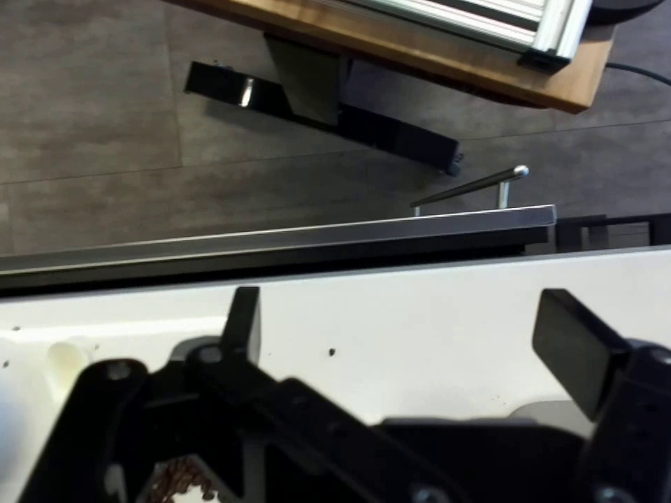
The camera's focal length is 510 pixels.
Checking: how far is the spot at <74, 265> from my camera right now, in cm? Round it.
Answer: Its depth is about 48 centimetres.
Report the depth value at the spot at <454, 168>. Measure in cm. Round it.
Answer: 132 centimetres or so.
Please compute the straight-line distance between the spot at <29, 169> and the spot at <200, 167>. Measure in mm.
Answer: They're about 472 millimetres apart.
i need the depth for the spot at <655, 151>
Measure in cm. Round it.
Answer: Roughly 135 centimetres from the viewpoint.
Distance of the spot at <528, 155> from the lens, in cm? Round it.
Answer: It's roughly 135 centimetres from the lens.
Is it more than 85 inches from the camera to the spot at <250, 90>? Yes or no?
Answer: No.
